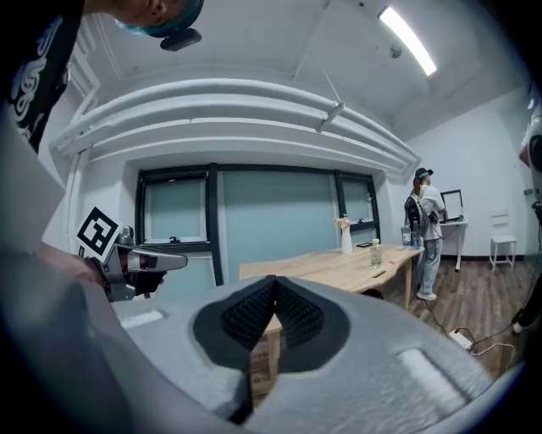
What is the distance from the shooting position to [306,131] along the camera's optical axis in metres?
1.33

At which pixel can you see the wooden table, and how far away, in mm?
[340,265], 796 mm

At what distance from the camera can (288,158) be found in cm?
148.8

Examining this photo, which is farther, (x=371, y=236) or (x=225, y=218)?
(x=371, y=236)

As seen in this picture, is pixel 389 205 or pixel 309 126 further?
pixel 389 205

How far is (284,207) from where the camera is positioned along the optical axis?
166.3 cm

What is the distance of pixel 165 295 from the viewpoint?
3.799ft

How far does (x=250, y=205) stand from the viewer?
5.115 ft

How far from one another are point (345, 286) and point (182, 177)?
1838 mm

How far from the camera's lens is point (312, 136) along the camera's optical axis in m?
1.39

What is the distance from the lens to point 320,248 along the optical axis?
1718mm

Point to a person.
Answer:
(425, 229)

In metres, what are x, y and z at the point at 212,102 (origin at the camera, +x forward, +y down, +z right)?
(0.812, -0.930, -0.492)

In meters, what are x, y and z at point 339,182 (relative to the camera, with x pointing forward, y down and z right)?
(1.818, -0.491, 1.039)

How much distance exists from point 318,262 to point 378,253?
0.44 meters

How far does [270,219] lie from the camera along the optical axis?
5.240 ft

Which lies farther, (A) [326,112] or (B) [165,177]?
(B) [165,177]

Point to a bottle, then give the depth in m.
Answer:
[375,253], 0.644 m

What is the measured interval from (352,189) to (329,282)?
6.528 feet

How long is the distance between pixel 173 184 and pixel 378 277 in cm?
209.5

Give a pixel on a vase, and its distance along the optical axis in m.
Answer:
[345, 236], 1.088 m
